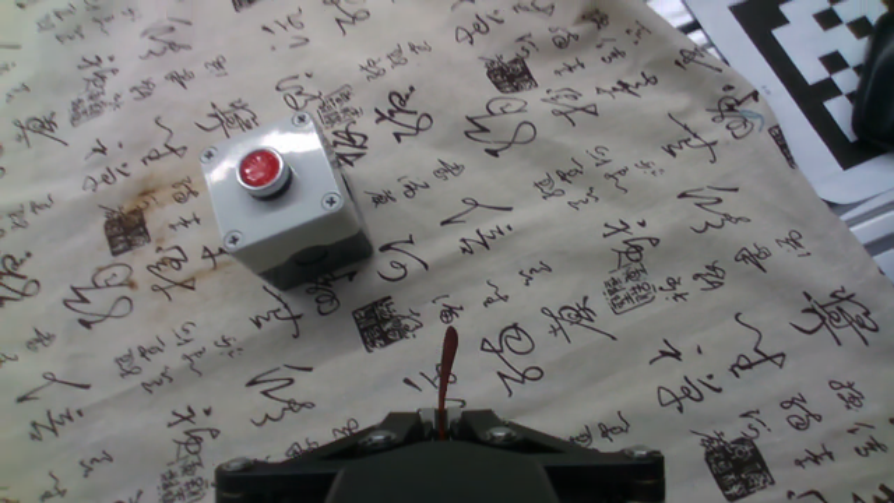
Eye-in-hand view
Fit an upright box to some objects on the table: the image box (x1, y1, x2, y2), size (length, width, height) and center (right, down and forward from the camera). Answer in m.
- white box with red button: [200, 113, 373, 289]; [0.077, 0.075, 0.093]; [-0.097, -0.029, 0.400] m

